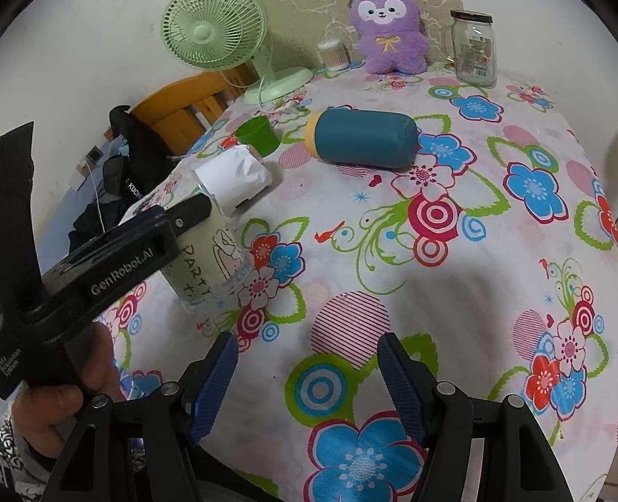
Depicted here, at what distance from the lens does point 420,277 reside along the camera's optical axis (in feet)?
0.597

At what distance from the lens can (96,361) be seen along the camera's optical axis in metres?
0.098

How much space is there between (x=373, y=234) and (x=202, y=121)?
2.845ft

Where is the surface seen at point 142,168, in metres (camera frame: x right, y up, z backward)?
(-0.646, 0.334, -0.815)

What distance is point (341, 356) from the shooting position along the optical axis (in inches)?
6.74

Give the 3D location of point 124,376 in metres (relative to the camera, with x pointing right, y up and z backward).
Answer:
(-0.226, -0.147, -0.225)

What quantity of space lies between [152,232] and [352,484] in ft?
0.629

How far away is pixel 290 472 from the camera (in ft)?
0.432

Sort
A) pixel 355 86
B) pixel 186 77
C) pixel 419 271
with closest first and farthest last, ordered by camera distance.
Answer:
1. pixel 419 271
2. pixel 355 86
3. pixel 186 77

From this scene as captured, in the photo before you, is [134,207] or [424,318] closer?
[424,318]

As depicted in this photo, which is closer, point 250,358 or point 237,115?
point 250,358

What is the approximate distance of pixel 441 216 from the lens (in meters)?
0.203

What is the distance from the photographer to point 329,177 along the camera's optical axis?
10.79 inches

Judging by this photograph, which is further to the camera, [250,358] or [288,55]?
[288,55]

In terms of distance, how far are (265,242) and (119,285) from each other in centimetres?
17.5

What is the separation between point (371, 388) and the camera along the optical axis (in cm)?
15.2

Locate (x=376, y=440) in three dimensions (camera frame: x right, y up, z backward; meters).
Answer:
(0.045, -0.122, -0.130)

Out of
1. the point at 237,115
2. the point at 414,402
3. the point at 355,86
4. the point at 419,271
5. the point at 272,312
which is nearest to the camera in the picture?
the point at 414,402

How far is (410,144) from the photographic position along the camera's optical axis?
21.7cm

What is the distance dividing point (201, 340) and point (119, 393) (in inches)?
4.37

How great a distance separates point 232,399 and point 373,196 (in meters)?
0.222

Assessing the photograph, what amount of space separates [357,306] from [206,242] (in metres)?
0.118

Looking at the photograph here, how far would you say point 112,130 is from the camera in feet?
2.688
